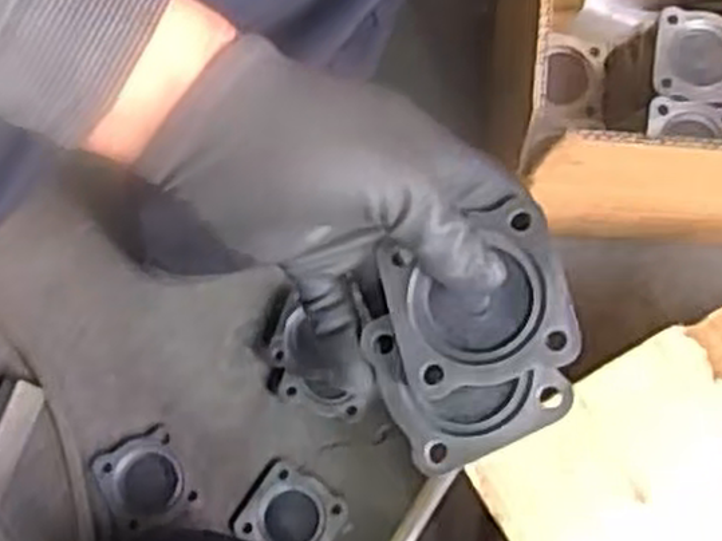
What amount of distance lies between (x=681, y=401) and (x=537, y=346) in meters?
0.292

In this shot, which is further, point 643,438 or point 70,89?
point 643,438

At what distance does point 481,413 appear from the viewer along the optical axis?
0.404m

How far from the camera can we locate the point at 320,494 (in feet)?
2.556

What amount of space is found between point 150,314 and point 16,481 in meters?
0.167

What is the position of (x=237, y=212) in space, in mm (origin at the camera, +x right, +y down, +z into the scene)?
(-45, -21, 371)

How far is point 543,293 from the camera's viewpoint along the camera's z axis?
1.318 feet

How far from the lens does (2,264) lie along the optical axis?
842 millimetres

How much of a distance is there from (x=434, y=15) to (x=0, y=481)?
0.530 m

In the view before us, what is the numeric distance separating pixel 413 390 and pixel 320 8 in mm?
166

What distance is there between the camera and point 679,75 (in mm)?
747

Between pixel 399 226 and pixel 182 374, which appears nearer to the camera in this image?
pixel 399 226

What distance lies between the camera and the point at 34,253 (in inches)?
33.18

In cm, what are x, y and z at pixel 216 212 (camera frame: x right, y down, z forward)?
(-5.3, -2.1, 37.3)

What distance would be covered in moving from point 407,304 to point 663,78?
0.419 m

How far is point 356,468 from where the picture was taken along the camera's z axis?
0.789m

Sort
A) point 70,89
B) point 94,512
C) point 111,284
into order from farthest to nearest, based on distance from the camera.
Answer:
point 111,284
point 94,512
point 70,89

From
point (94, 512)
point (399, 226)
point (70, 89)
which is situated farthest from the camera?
point (94, 512)

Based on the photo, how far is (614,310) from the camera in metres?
0.831

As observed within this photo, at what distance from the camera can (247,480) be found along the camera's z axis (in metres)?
0.774

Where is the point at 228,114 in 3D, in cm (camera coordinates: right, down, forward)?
(-4.5, -5.3, 34.8)

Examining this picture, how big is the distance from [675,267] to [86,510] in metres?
0.511

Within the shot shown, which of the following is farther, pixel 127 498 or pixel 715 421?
pixel 127 498
